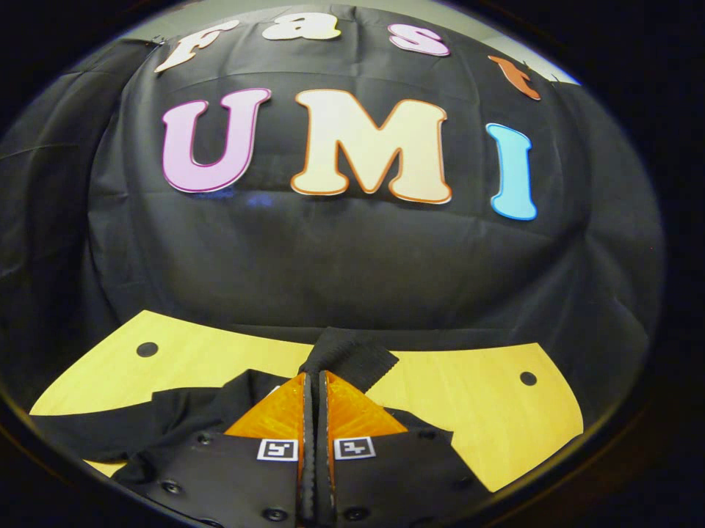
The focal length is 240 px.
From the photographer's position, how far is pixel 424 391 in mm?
360

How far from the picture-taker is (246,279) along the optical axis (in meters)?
0.526

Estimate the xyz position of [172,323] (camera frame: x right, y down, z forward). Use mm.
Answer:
(-416, 153, 437)

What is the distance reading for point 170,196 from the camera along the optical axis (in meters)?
0.451

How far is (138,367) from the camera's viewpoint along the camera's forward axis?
0.271 metres

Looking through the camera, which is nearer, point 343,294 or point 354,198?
point 354,198

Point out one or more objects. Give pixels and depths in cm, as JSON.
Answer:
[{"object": "table", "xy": [469, 411], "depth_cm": 30.6}]

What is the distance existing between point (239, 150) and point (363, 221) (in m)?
0.322

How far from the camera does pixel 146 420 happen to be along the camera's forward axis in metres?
0.156

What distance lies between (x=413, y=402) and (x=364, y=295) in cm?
29.5

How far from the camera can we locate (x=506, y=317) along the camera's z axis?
2.061 ft

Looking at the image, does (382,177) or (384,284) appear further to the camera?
(384,284)

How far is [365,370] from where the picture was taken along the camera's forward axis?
0.512ft

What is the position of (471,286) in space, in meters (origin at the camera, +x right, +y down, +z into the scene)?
(0.311, 0.056, 0.572)

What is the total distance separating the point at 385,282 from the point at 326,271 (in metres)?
0.138

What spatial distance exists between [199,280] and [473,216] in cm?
68.8

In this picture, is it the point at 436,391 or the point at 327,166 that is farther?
the point at 327,166

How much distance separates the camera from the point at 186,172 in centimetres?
43.7
